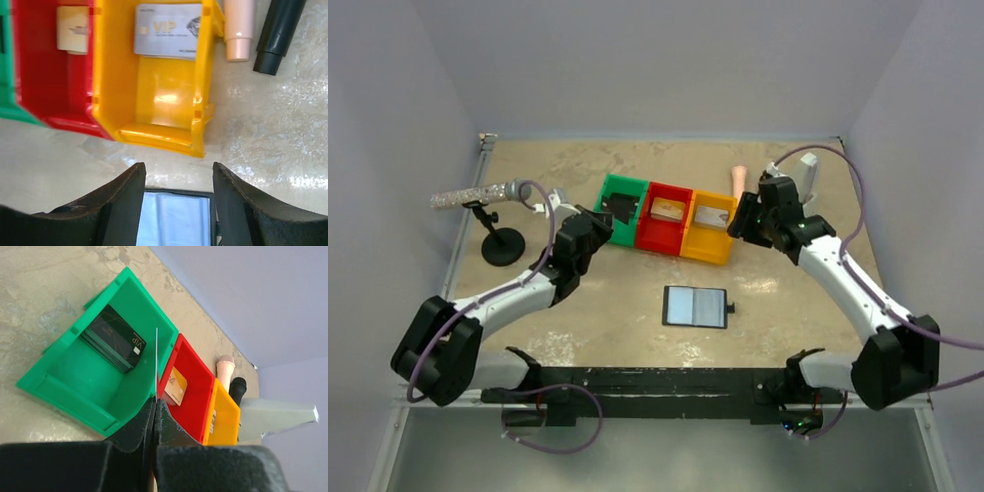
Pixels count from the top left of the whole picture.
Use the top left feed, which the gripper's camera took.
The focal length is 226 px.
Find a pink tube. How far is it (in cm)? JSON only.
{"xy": [239, 28], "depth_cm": 22.7}
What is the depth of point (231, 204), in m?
0.096
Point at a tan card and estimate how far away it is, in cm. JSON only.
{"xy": [72, 28], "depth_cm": 29.4}
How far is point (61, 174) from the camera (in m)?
0.388
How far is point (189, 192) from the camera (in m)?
0.310
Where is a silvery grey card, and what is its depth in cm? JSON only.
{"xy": [168, 30], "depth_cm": 25.3}
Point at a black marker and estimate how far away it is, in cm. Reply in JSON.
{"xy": [279, 34], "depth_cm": 21.8}
